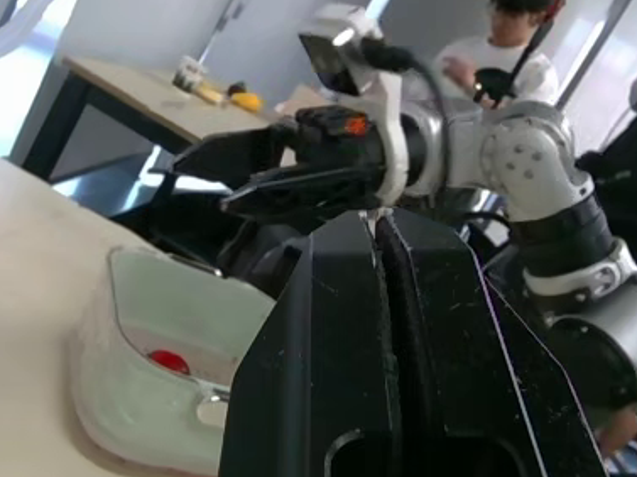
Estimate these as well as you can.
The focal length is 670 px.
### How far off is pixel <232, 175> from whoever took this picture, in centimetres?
39.1

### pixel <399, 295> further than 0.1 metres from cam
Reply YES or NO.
NO.

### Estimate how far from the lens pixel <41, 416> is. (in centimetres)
38.4

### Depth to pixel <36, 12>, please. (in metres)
0.501

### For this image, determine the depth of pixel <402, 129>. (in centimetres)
40.1

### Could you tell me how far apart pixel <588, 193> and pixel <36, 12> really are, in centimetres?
42.4

